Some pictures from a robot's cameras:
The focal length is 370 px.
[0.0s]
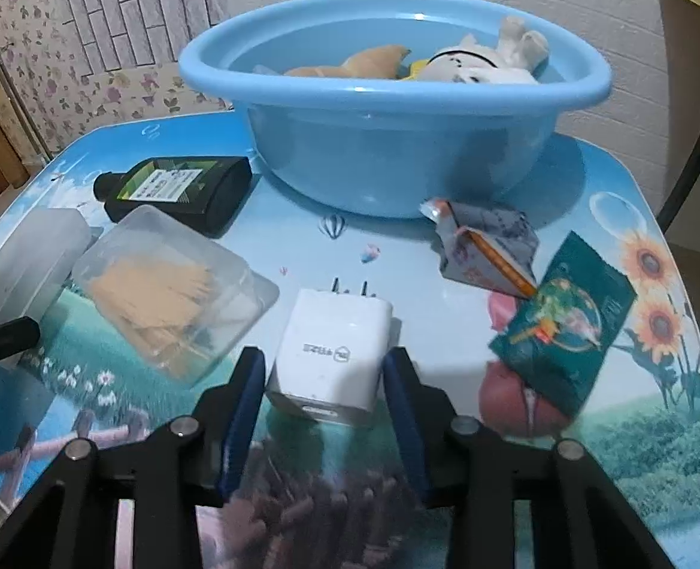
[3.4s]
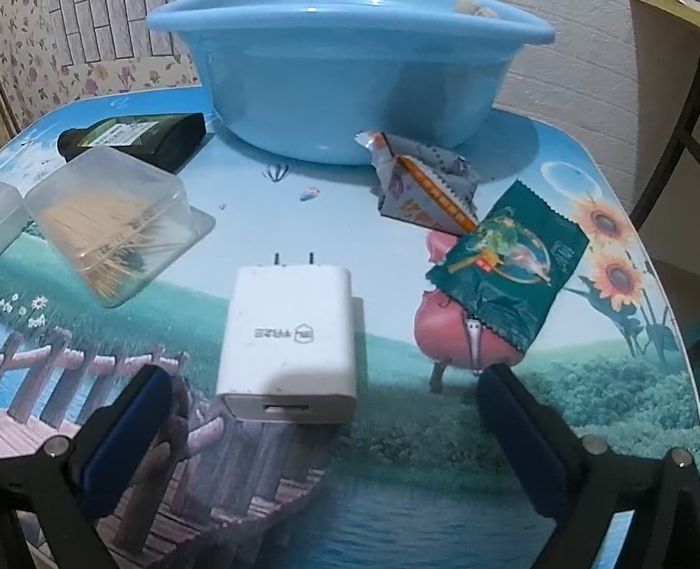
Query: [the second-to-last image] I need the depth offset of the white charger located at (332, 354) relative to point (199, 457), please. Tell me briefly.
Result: The white charger located at (332, 354) is farther by 4.9 cm.
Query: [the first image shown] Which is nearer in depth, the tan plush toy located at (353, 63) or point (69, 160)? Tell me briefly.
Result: The tan plush toy located at (353, 63) is closer to the camera.
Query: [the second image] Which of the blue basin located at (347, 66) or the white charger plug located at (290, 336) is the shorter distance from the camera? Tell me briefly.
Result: The white charger plug is closer to the camera.
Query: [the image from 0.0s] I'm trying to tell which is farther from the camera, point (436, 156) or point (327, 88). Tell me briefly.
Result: Point (436, 156), I'd say.
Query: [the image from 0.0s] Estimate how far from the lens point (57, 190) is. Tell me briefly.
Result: I'd estimate 26.3 cm.
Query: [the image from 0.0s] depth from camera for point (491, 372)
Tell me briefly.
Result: That's 14.5 cm.
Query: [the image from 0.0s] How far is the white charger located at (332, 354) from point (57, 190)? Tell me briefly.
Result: Somewhere around 32.9 cm.
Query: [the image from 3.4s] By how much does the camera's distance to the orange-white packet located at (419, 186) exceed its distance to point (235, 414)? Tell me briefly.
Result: Roughly 5.1 cm farther from the camera.
